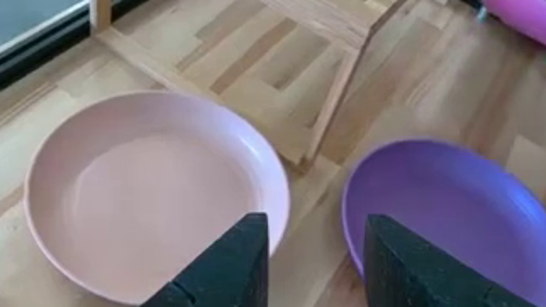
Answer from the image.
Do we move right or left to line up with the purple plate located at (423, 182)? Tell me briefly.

It's right for the purple plate located at (423, 182).

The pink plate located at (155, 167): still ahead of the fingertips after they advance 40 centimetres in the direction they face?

no

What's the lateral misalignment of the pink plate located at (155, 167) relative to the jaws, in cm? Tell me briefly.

11.0 centimetres left.

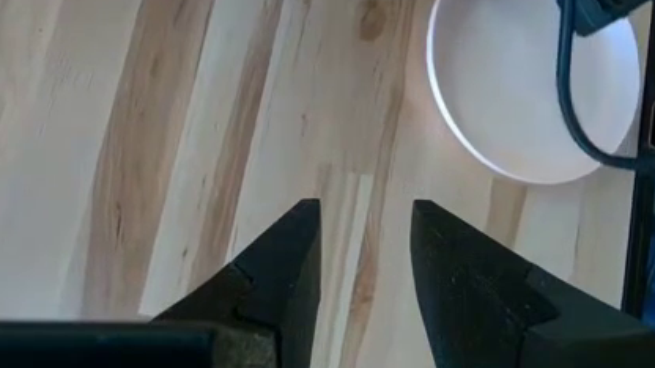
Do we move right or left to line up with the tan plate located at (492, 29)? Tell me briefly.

It's right for the tan plate.

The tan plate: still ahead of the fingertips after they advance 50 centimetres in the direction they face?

no

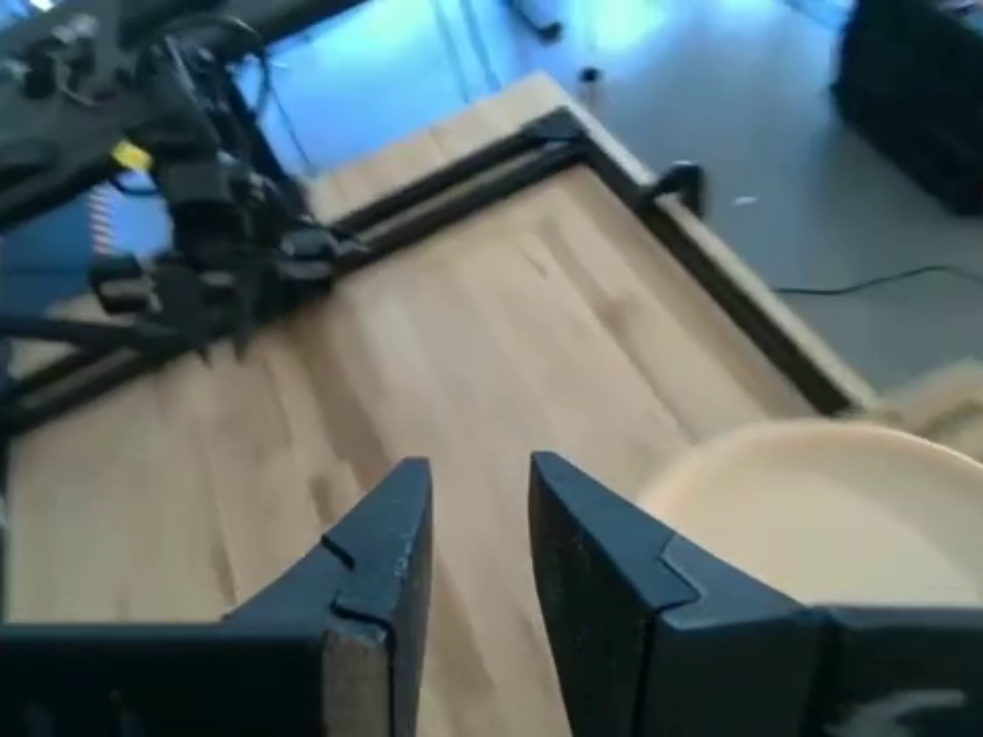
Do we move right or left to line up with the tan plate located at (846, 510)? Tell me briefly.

It's right for the tan plate.

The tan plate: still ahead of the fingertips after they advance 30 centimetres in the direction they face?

no

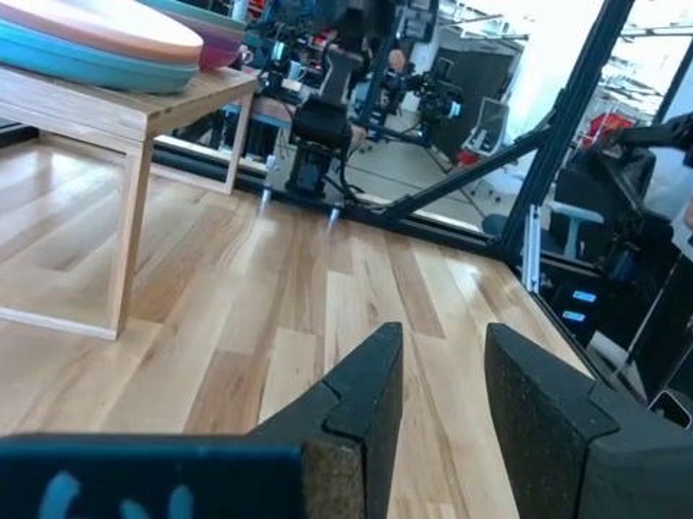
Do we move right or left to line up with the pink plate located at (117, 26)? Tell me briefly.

It's left for the pink plate located at (117, 26).

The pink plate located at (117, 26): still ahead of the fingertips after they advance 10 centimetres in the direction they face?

yes

